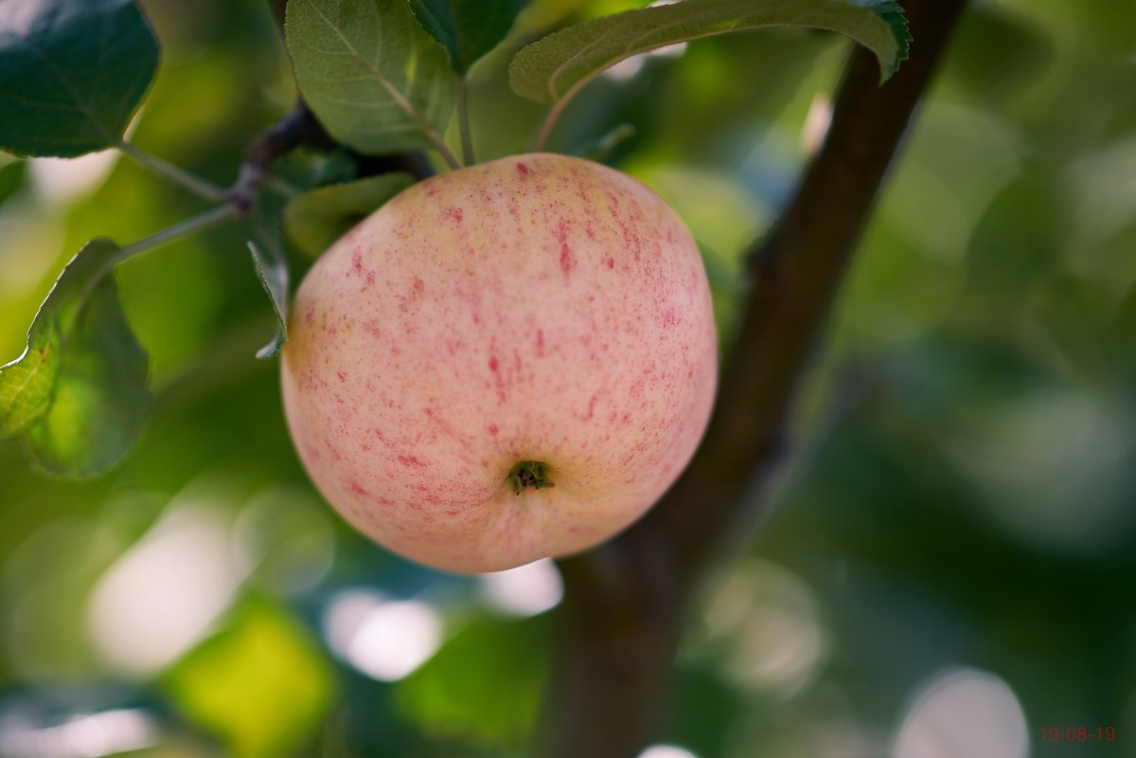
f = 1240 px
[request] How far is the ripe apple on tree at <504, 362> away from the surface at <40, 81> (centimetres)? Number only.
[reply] 10.5
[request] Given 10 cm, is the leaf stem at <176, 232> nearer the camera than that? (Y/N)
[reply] N
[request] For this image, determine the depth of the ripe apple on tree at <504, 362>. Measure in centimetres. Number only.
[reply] 18.5
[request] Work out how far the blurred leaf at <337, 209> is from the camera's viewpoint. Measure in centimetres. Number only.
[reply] 22.0
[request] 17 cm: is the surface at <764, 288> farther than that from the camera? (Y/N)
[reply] Y
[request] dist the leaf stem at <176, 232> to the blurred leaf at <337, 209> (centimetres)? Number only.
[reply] 3.0
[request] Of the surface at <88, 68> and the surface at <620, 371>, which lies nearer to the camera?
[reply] surface at <620, 371>
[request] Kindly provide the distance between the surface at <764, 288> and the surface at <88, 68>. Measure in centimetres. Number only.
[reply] 14.0
